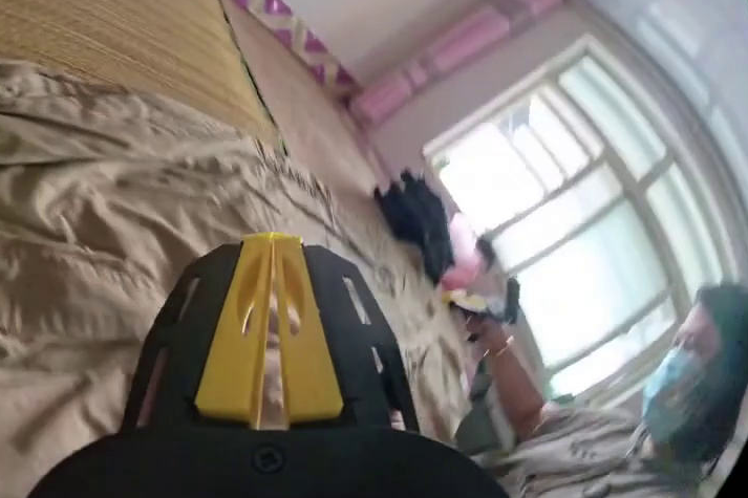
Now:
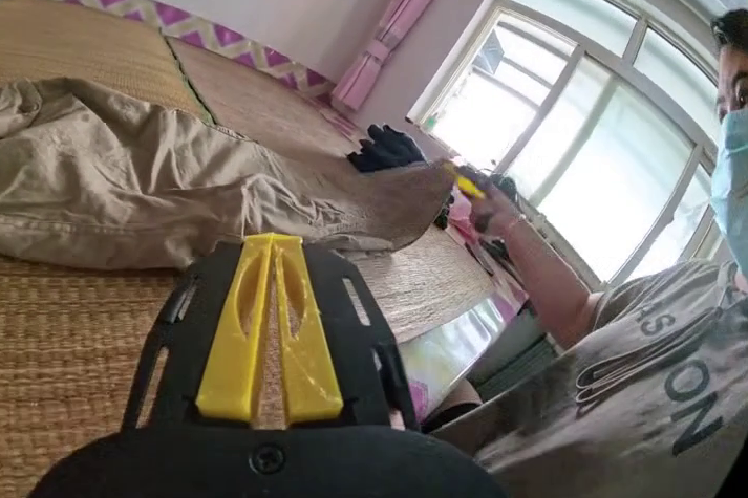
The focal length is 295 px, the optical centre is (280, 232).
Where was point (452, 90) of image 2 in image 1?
[471, 138]
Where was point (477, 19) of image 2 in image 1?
[524, 85]
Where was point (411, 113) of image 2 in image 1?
[427, 149]
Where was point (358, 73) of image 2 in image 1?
[389, 89]
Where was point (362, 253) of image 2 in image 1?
hidden
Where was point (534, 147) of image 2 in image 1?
[529, 224]
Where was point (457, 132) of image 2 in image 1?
[464, 186]
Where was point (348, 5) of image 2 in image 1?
[405, 19]
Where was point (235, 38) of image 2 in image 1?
[283, 10]
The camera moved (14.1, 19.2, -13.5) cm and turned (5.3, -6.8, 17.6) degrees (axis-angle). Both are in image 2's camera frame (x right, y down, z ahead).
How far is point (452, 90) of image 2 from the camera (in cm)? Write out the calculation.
In image 1: (471, 138)
Lens distortion: too large to triangulate
Depth by eye ≈ 254.9 cm
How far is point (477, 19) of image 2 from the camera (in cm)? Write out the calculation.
In image 1: (524, 85)
Lens distortion: too large to triangulate
Depth by eye ≈ 218.2 cm
